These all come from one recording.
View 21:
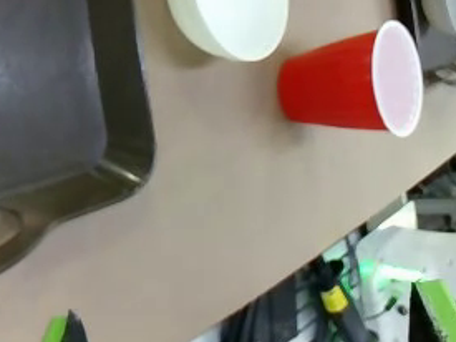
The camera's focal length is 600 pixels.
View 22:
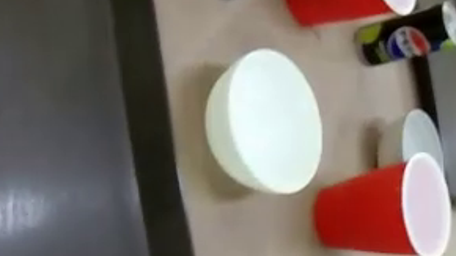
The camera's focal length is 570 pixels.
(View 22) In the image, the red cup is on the right.
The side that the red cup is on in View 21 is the right.
